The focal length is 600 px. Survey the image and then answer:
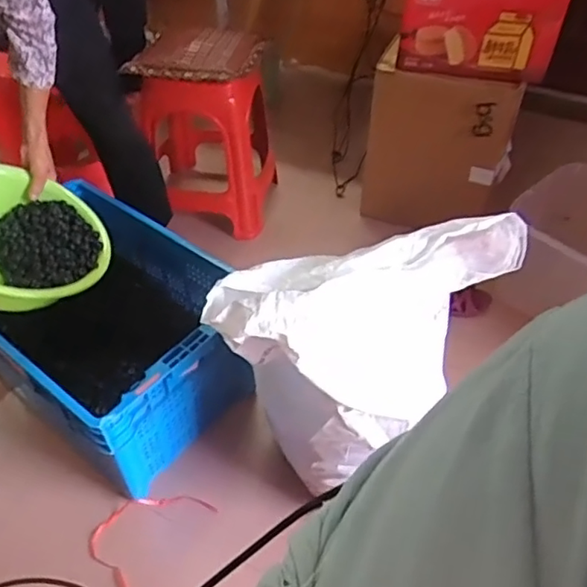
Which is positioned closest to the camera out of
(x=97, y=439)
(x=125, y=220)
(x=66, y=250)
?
(x=97, y=439)

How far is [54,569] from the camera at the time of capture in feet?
3.268

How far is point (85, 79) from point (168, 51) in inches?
12.30

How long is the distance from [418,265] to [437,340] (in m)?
0.245

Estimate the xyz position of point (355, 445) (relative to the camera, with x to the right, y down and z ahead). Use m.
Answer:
(0.096, 0.235, 0.929)

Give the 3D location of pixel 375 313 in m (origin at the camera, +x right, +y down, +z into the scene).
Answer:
(0.105, 0.026, 0.778)

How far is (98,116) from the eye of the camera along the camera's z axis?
1.233 metres

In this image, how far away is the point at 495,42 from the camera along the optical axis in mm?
1347

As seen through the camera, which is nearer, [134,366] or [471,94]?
[134,366]

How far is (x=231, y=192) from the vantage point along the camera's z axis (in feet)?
5.064

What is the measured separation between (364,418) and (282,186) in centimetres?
102.7

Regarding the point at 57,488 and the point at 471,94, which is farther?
the point at 471,94

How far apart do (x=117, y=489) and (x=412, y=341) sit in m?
0.653

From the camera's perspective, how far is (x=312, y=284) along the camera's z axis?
2.450 feet

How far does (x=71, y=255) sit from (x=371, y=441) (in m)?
0.624

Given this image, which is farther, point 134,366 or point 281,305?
point 134,366

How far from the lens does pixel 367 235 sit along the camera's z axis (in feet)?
5.792

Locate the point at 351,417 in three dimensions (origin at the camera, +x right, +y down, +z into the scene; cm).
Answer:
(8.6, 18.5, 89.5)

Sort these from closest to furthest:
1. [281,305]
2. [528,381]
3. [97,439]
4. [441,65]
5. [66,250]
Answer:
1. [528,381]
2. [281,305]
3. [97,439]
4. [66,250]
5. [441,65]

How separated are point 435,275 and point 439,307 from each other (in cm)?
19.9

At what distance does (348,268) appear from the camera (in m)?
0.756

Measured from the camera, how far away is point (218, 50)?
1499 millimetres

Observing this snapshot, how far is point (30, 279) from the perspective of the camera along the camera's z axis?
104.2 cm
